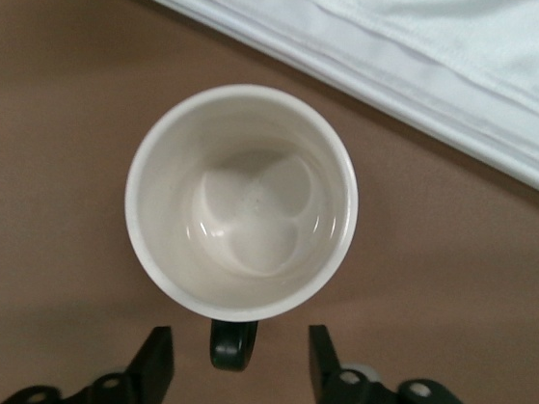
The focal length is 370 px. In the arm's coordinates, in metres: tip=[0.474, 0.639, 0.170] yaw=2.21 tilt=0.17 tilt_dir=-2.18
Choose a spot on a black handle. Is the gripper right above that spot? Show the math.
Black handle: at (234, 348)
Spot straight below the gripper: (246, 325)
Gap right in the picture ≈ -0.010 m
Gap up in the picture ≈ -0.020 m
Picture right, in the arm's axes = (cos(yaw), sin(yaw)) = (cos(2.21), sin(2.21)) = (-0.597, 0.803)
Picture up, in the arm's axes = (-sin(yaw), cos(yaw)) = (-0.803, -0.597)
Move = gap right · picture right + gap up · picture up = -0.010 · (-0.597, 0.803) + (-0.020) · (-0.803, -0.597) = (0.022, 0.004) m
New position = tip + move = (0.474, 0.639) + (0.022, 0.004) = (0.496, 0.643) m
Length of the move = √(0.022² + 0.004²) = 0.022 m
Lined up (within 0.02 m)? 0.022 ≥ 0.02, so no
